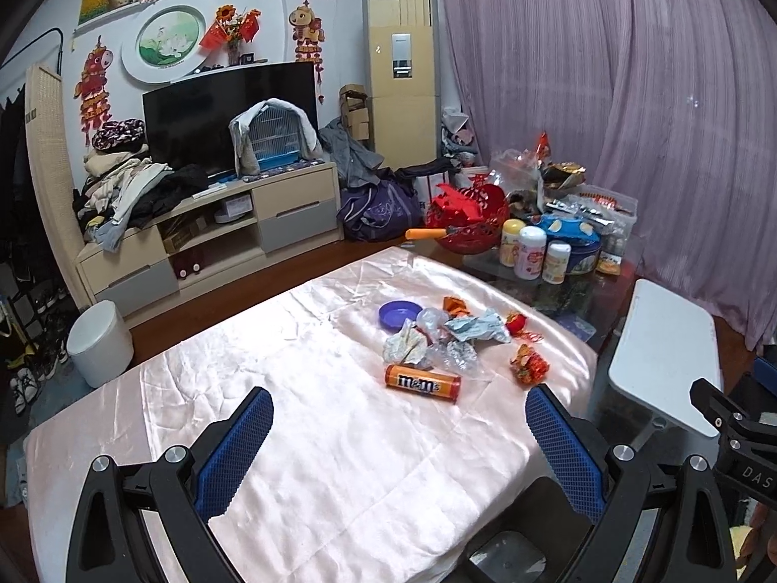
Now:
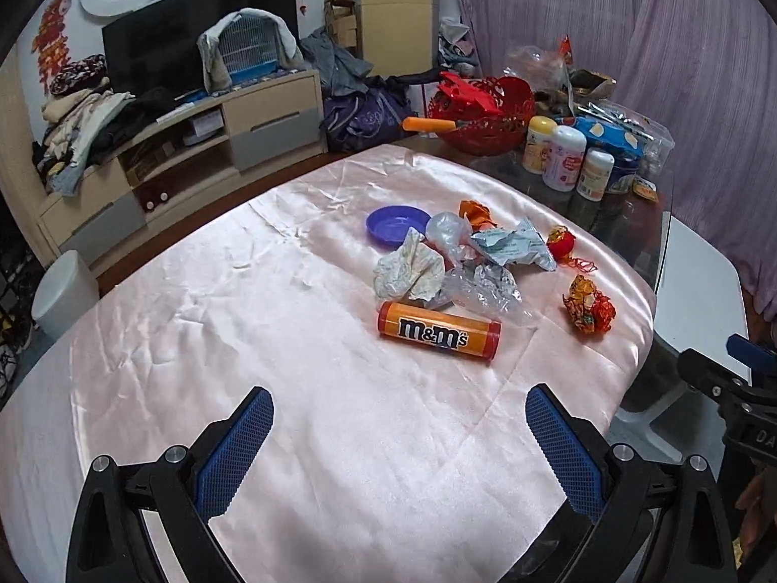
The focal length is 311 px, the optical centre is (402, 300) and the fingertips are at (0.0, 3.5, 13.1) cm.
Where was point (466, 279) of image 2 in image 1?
[440, 350]
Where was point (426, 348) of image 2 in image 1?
[415, 393]
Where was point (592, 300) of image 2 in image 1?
[526, 360]
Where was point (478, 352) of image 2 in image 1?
[447, 395]
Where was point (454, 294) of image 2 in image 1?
[432, 359]
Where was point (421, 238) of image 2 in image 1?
[413, 325]
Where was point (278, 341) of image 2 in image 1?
[318, 388]
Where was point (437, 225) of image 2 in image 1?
[422, 317]
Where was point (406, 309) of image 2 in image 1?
[402, 369]
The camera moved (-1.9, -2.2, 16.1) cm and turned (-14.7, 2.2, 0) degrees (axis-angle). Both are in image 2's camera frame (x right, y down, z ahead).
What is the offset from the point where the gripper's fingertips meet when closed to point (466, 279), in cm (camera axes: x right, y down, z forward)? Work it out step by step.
In image 1: (440, 350)
Lens distortion: small
Without the rotation = (440, 350) rotated by (14.7, -2.2, 0) degrees = (428, 270)
Disparity in x = 428 − 466 = -38 px
Pixels from centre = 428 − 402 = 26 px
Depth = (focal length × move right − pixels from centre × move ahead) ÷ disparity = (311 × (-1.9) − 26 × 16.1) ÷ (-38) = (-590.9 − 418.6) ÷ (-38) = -1009.5 ÷ (-38) = 26.6 cm
Right of the camera = (x − centre x) × depth ÷ focal length = (466 − 402) × 26.6 ÷ 311 = 5.5 cm
Down from the camera = (y − centre y) × depth ÷ focal length = (279 − 300) × 26.6 ÷ 311 = -1.8 cm
Offset = (right, down, depth) − fingertips = (5.5, -1.8, 26.6) − (0.0, 3.5, 13.1) = (5.5, -5.3, 13.5) cm
If I closed now, would that point be between the fingertips? no
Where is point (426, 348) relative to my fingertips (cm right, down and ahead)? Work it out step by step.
In image 1: (415, 393)
Lens distortion: too large to triangulate
Depth ≈ 26.0 cm
Right of the camera = (x − centre x) × depth ÷ focal length = (426 − 402) × 26.0 ÷ 311 = 2.0 cm
Down from the camera = (y − centre y) × depth ÷ focal length = (348 − 300) × 26.0 ÷ 311 = 4.0 cm
Offset = (right, down, depth) − fingertips = (2.0, 4.0, 26.0) − (0.0, 3.5, 13.1) = (2.0, 0.5, 12.9) cm
If I closed now, would that point be between the fingertips? no
